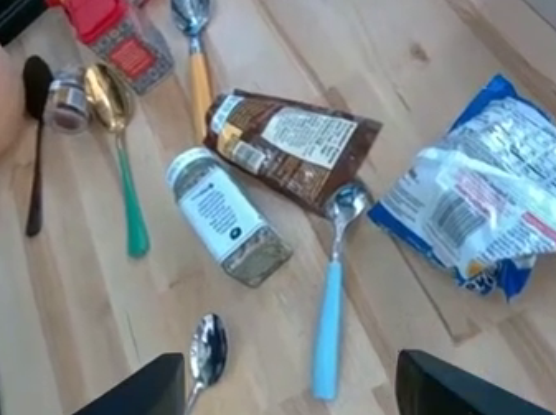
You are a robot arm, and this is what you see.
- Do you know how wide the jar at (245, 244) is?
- around 4.1 cm
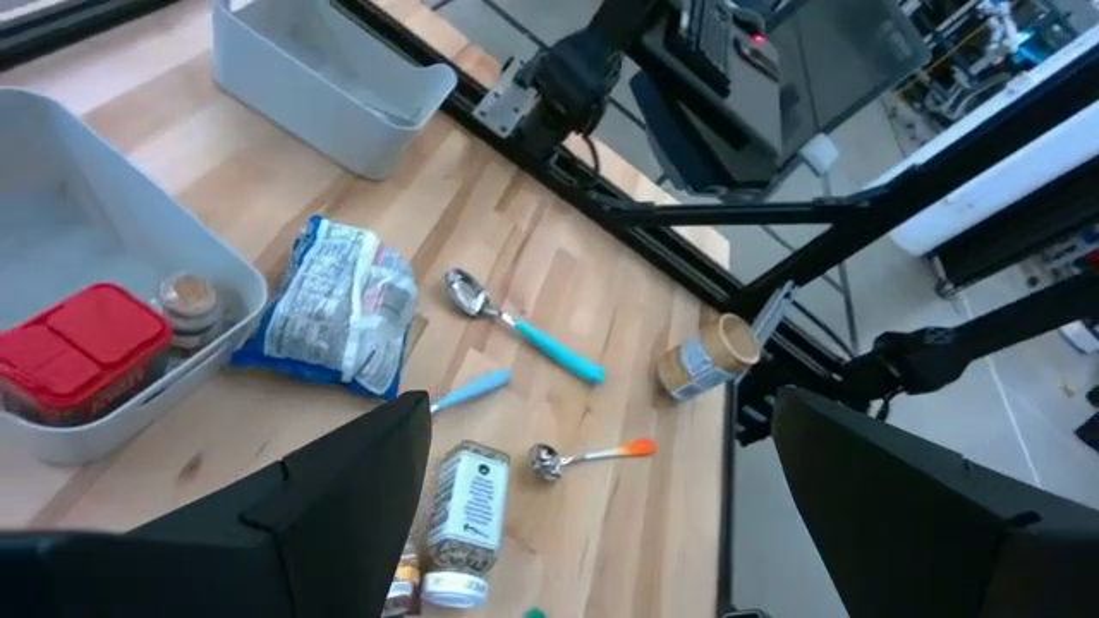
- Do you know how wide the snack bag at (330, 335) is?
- around 9.7 cm
